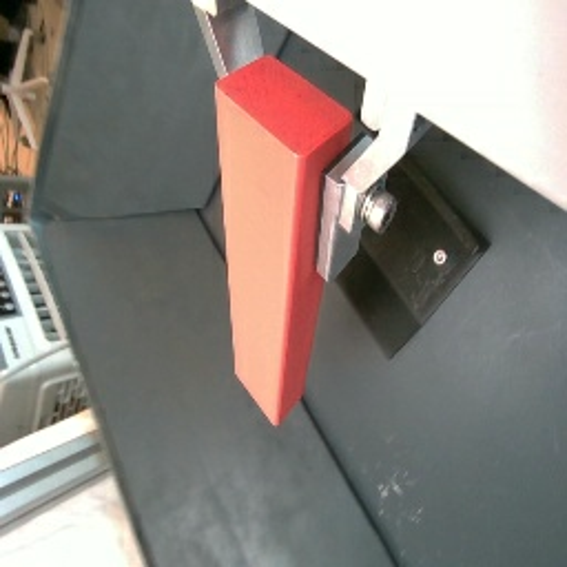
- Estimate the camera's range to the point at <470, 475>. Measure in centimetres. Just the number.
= 30.7
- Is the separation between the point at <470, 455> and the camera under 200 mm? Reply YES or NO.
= NO.
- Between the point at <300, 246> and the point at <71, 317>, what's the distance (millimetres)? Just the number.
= 421
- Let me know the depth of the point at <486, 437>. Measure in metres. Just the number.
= 0.298
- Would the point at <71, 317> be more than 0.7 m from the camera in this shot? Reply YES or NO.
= NO.
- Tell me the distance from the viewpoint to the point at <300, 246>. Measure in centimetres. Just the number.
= 12.0
